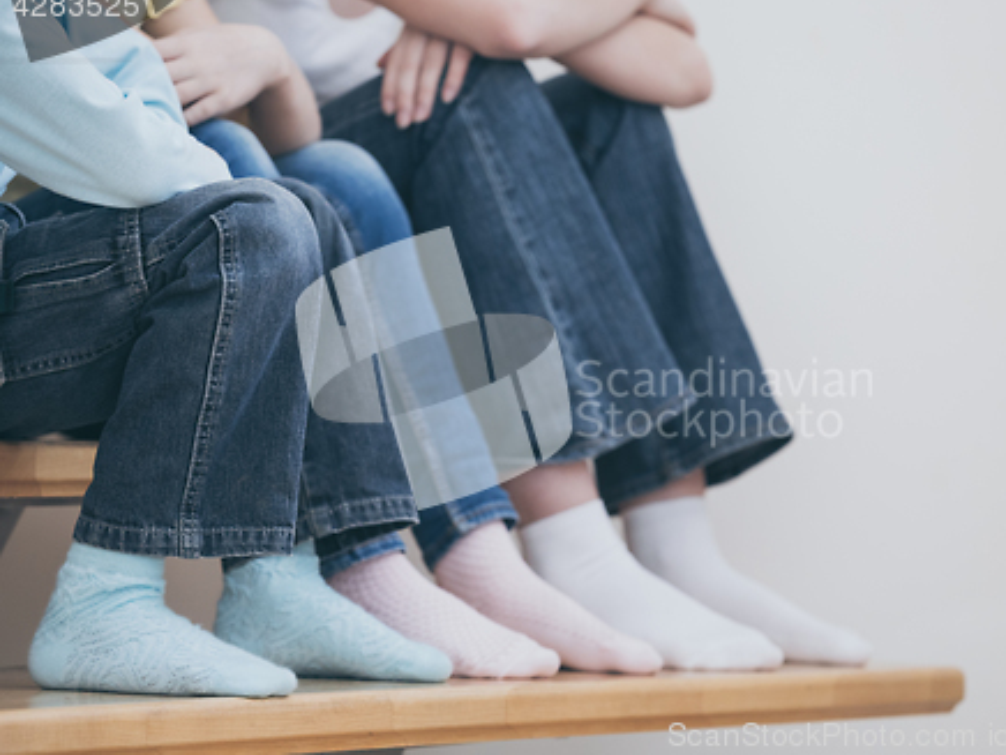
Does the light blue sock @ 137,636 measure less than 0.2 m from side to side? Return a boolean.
True
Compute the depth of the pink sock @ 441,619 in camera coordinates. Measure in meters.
~1.061 m.
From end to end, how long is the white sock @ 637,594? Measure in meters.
~0.230 m.
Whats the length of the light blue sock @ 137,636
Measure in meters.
~0.163 m.
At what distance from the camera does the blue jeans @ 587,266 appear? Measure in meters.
~1.225 m.
